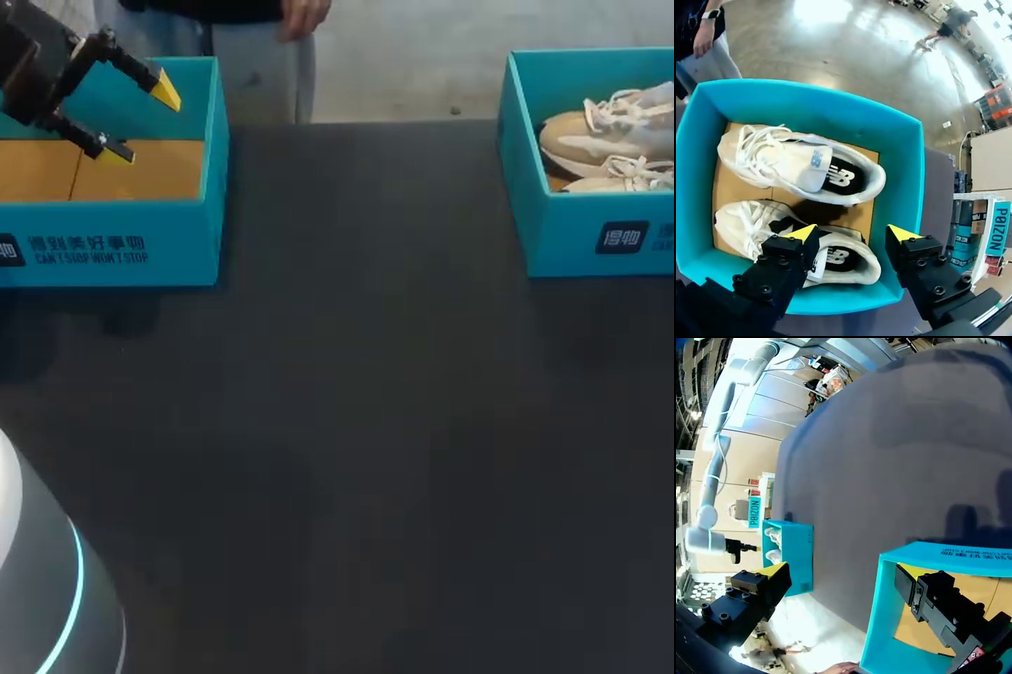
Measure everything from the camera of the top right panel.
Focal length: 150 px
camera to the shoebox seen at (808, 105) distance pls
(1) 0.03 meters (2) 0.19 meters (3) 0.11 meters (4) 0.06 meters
2

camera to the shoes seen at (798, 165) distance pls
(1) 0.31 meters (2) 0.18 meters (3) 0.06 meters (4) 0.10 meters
2

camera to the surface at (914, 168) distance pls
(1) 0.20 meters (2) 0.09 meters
1

